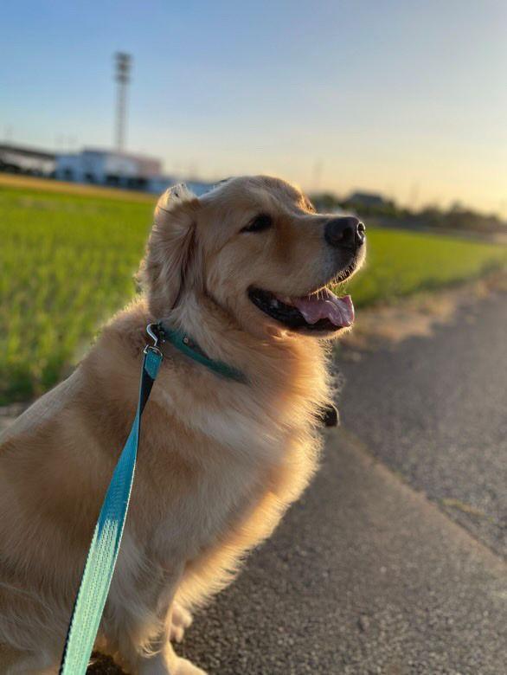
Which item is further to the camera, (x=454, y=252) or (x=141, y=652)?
(x=454, y=252)

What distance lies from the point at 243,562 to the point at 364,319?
22.1ft

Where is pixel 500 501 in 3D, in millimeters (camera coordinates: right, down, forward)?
(1752, 1163, 3689)

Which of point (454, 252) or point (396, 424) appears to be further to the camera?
point (454, 252)

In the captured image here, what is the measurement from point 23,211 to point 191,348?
23321mm

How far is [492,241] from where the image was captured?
186 ft

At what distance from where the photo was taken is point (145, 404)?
1947 millimetres

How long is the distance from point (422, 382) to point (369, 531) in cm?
337

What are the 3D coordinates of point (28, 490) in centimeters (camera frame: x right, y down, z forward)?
(-81, 55, 187)

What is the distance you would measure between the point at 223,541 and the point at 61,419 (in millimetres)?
797

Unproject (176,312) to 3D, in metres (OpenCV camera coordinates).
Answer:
(-0.32, -0.10, 2.17)

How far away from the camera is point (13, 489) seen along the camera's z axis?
1.88 meters

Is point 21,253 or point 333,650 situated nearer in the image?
point 333,650

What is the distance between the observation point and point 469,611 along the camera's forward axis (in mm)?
2650

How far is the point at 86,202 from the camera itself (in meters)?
36.6

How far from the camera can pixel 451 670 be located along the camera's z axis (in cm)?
231

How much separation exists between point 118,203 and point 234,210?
40.1 meters

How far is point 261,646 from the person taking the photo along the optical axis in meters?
2.36

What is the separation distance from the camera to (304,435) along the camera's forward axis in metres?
2.34

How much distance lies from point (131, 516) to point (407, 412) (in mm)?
3864

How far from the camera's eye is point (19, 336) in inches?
235

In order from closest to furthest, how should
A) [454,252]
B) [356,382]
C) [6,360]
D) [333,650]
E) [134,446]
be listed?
1. [134,446]
2. [333,650]
3. [6,360]
4. [356,382]
5. [454,252]

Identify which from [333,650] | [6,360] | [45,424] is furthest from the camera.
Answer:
[6,360]
